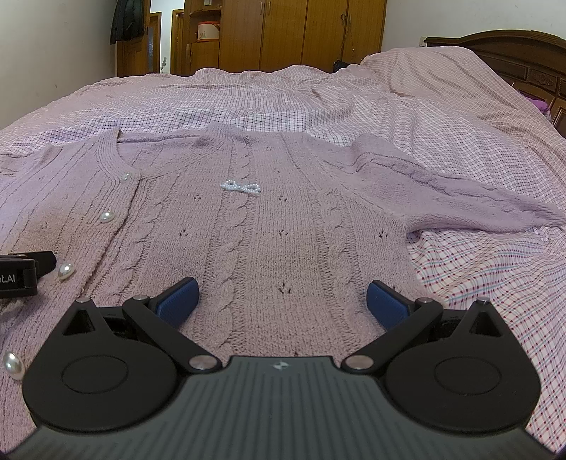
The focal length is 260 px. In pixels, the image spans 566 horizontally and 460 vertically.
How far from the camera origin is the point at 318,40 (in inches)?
89.90

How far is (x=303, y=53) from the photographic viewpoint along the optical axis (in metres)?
2.35

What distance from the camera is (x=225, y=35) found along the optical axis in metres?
2.12

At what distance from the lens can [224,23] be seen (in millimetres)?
2049

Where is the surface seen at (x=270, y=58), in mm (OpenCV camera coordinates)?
(-129, -1668, 2319)

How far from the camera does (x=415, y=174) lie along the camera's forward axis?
0.27 m

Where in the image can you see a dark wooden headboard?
(512,63)

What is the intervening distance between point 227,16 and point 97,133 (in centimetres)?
254.0

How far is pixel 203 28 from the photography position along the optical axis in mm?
2166

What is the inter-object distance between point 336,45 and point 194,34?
1569mm

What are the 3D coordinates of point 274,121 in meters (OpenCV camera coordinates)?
(-0.013, -0.155, 0.388)

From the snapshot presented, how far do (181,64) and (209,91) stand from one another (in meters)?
2.55

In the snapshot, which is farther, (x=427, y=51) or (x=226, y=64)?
(x=226, y=64)

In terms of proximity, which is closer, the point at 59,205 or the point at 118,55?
the point at 59,205

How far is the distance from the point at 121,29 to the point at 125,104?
2.57 metres

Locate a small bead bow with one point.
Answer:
[240, 187]

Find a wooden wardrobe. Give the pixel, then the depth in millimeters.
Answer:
(301,35), 2231 millimeters

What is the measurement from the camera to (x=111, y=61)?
7.320ft

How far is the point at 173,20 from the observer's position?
174.49 inches
